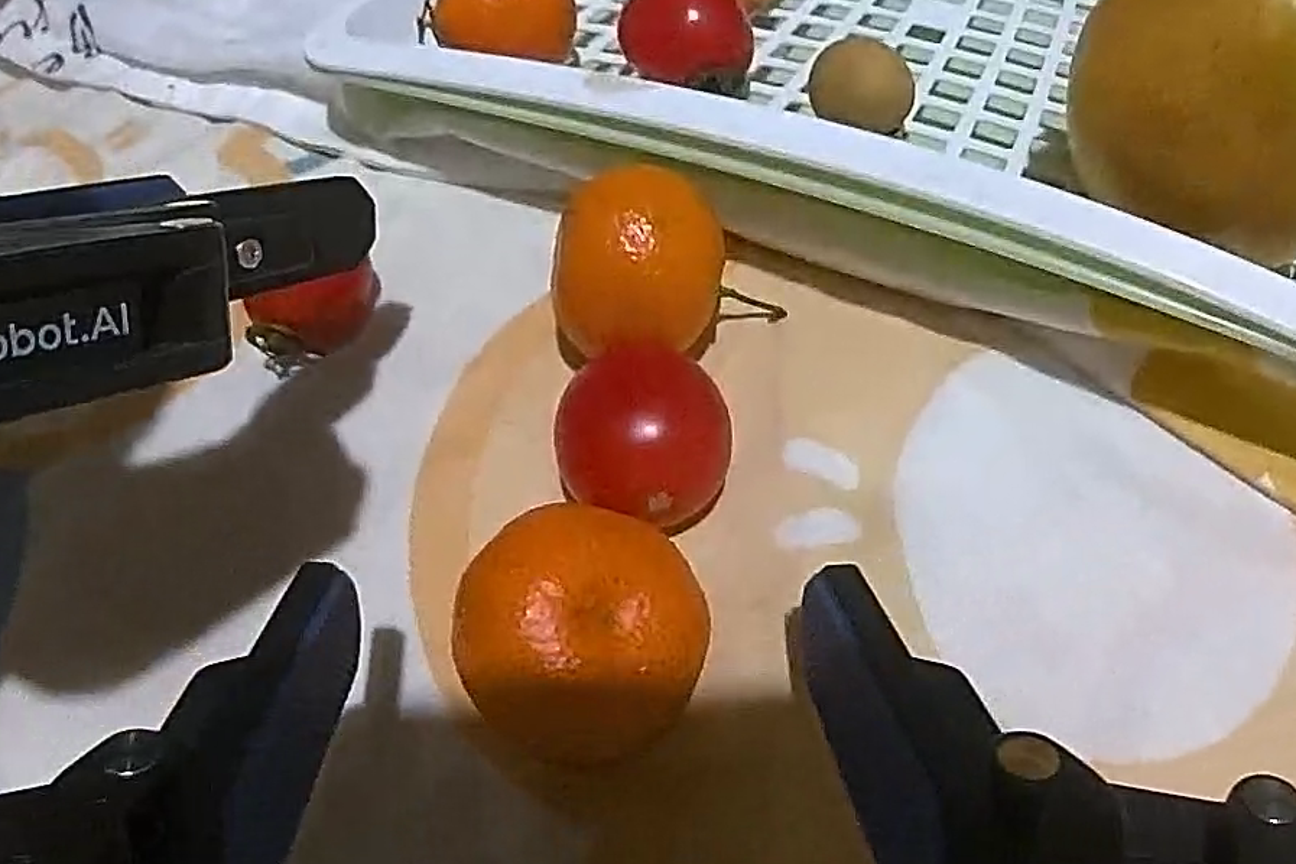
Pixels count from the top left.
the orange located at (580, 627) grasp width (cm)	3.6
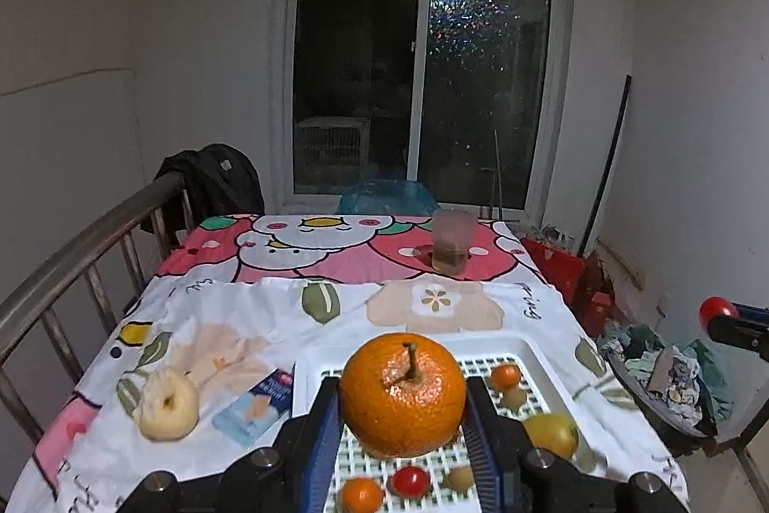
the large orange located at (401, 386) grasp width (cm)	3.8
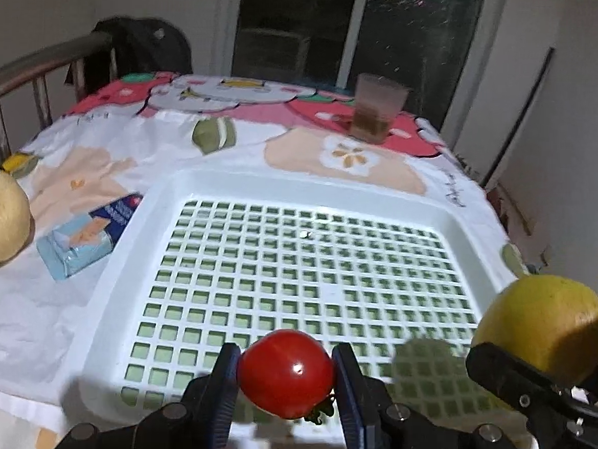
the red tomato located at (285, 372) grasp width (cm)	3.1
